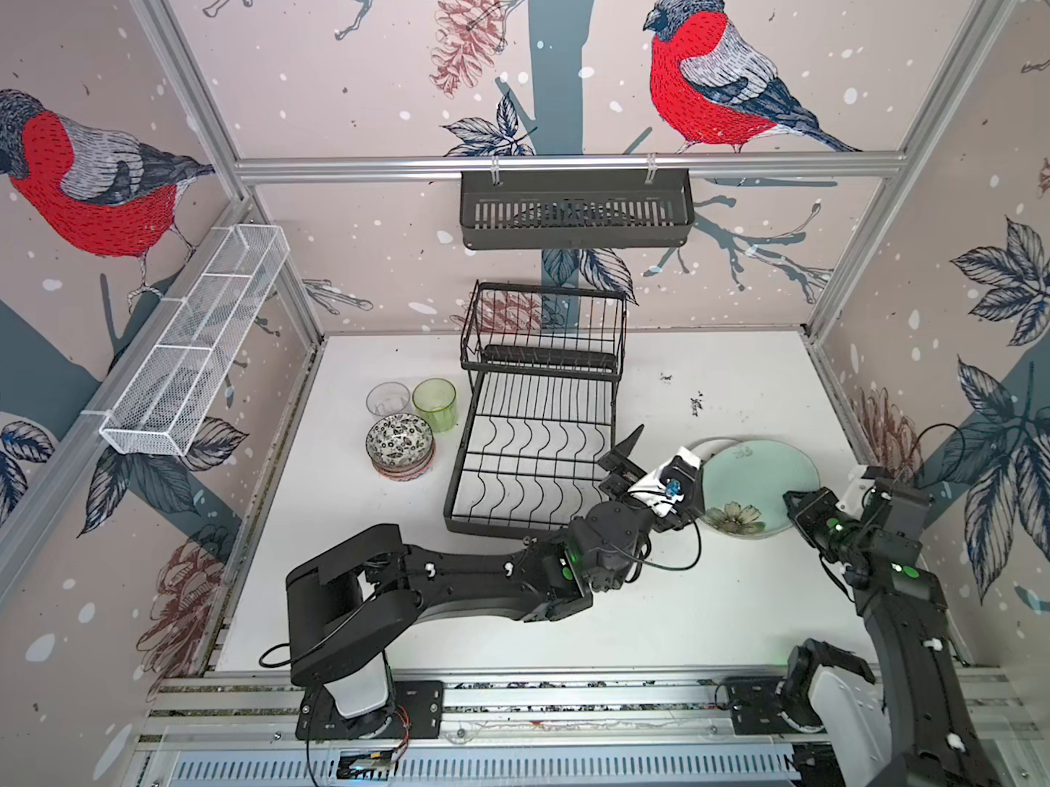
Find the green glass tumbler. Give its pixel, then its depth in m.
(433, 397), 1.023 m
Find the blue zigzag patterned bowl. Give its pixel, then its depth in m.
(417, 476), 0.950 m
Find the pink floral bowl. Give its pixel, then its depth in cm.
(405, 440), 99.1 cm
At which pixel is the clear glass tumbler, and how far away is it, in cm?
(395, 398), 105.7 cm
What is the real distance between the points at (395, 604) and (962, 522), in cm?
89.1
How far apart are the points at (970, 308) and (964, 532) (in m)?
0.352
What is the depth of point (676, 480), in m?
0.584
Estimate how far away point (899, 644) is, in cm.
51.3
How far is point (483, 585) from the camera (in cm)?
51.2
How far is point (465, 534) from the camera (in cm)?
90.8
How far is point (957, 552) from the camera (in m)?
0.854
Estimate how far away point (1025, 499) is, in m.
0.721
